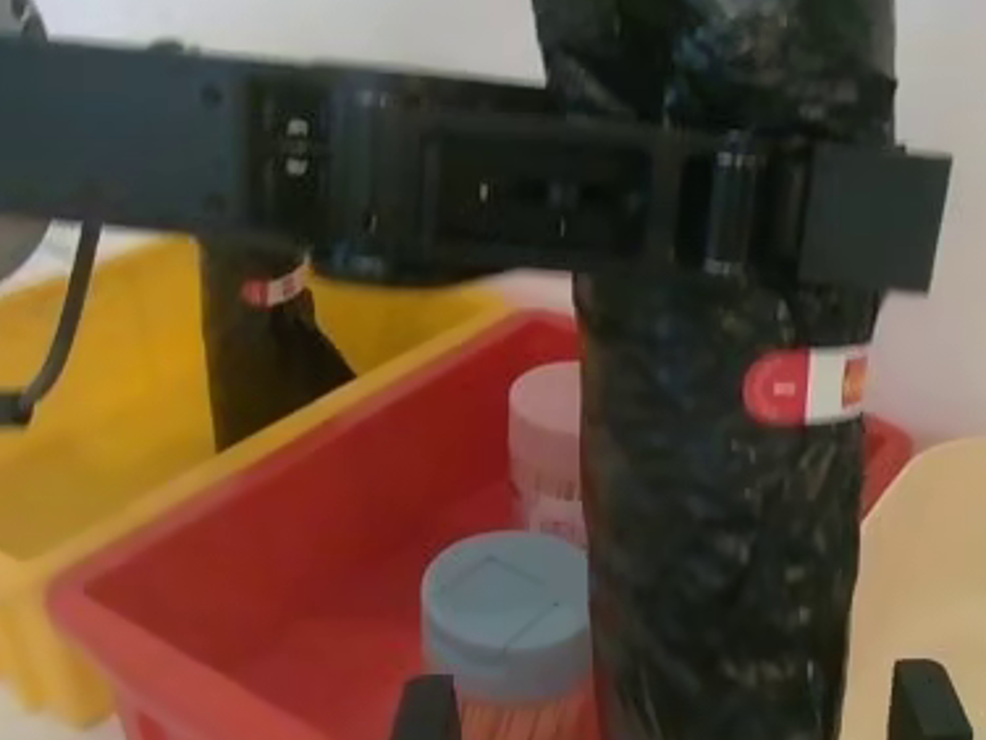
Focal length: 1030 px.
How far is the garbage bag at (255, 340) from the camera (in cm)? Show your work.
Physical span ~ 4.7 cm
Edge pixels: (204, 348), (321, 331)
Apparent span = sqrt((321 - 204)**2 + (348 - 331)**2) = 118 px
Depth = focal length * physical span / apparent span = 1030 * 4.7 / 118 = 41.0 cm
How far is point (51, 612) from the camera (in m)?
0.278
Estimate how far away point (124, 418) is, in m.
0.474
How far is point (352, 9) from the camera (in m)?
0.447
